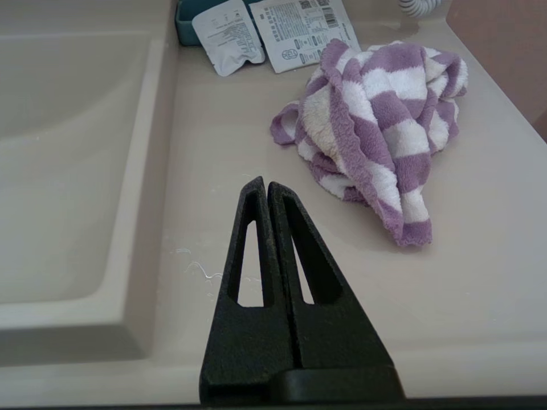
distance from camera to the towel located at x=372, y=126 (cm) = 28.2
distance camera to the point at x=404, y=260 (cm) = 29.4
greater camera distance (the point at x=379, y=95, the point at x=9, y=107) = point at x=9, y=107
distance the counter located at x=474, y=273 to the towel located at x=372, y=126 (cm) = 13.6
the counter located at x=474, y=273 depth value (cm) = 28.9
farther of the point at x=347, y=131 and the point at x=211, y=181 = point at x=211, y=181
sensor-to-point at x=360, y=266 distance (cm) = 28.9
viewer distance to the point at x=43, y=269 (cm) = 30.0
